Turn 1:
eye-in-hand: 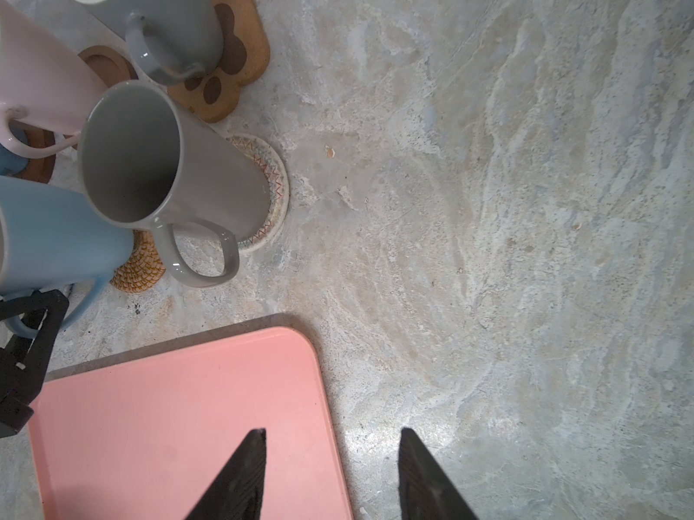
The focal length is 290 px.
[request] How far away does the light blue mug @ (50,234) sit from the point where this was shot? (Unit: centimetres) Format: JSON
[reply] {"result_cm": 20.4}
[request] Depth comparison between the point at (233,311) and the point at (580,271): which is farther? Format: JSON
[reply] {"result": "point at (233,311)"}
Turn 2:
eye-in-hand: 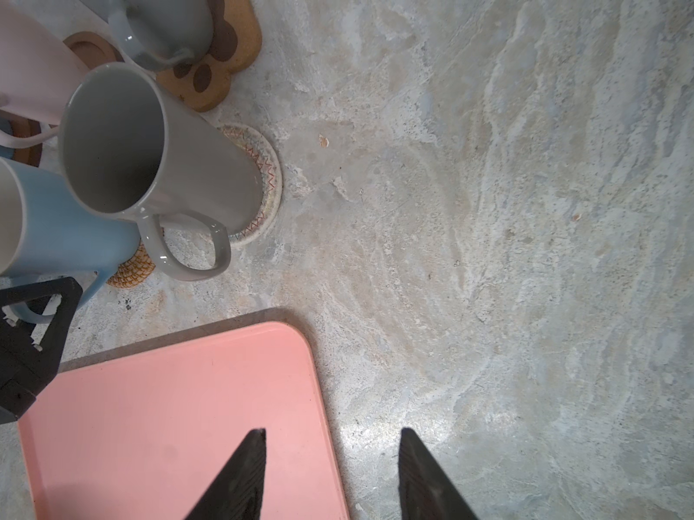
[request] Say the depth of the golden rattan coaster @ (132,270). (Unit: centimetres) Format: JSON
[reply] {"result_cm": 29.4}
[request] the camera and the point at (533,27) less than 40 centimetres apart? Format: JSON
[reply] {"result": true}
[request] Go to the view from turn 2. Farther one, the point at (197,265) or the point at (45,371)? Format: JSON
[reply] {"result": "point at (197,265)"}
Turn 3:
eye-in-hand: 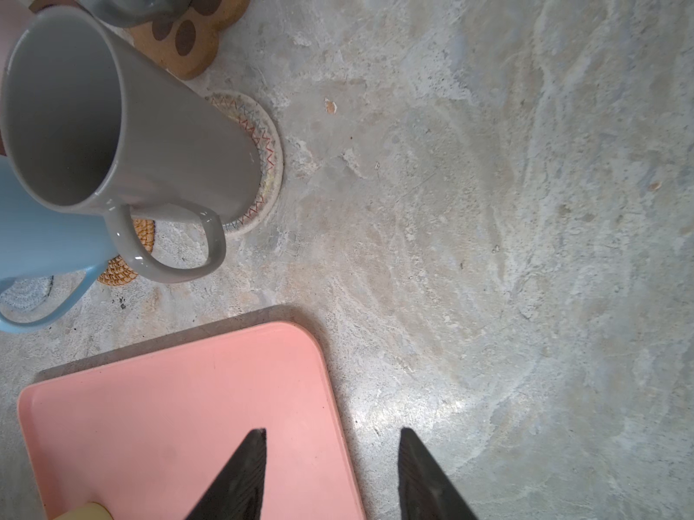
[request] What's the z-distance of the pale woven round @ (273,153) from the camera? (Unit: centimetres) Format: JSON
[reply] {"result_cm": 22.6}
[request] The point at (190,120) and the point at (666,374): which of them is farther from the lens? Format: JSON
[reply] {"result": "point at (666,374)"}
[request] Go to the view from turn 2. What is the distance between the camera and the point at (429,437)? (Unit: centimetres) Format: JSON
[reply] {"result_cm": 24.0}
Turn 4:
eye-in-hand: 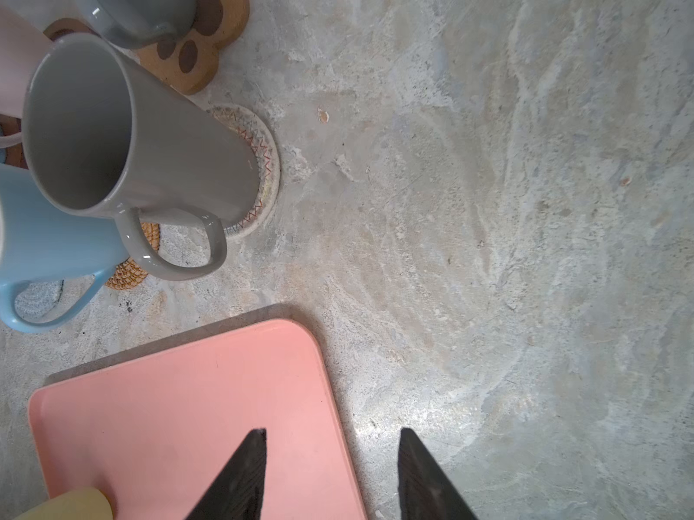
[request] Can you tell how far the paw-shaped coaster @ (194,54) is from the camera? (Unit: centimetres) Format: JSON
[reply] {"result_cm": 25.5}
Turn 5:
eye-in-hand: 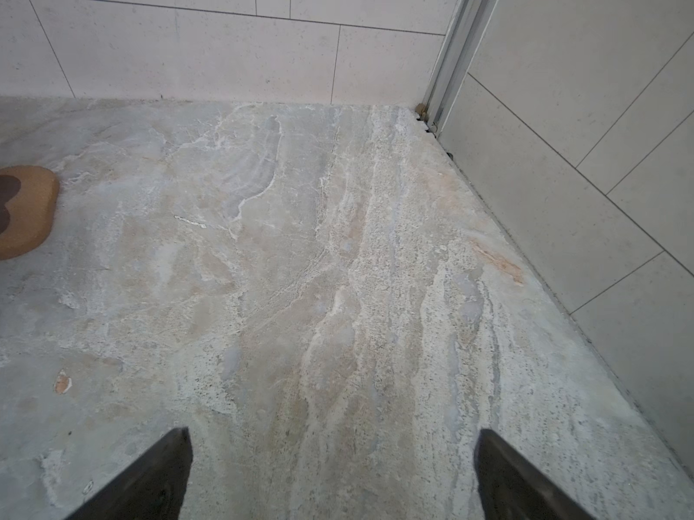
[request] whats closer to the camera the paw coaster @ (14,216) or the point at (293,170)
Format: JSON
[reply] {"result": "paw coaster @ (14,216)"}
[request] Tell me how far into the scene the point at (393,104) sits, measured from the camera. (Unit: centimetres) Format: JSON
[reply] {"result_cm": 45.4}
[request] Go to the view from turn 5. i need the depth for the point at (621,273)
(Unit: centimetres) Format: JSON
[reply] {"result_cm": 26.6}
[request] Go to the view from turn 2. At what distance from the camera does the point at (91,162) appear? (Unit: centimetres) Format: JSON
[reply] {"result_cm": 18.2}
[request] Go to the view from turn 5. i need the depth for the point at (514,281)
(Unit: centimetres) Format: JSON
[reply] {"result_cm": 25.5}
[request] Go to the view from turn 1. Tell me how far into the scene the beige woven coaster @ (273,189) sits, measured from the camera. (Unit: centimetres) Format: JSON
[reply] {"result_cm": 27.4}
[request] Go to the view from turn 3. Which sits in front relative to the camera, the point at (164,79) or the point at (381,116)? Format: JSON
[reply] {"result": "point at (164,79)"}
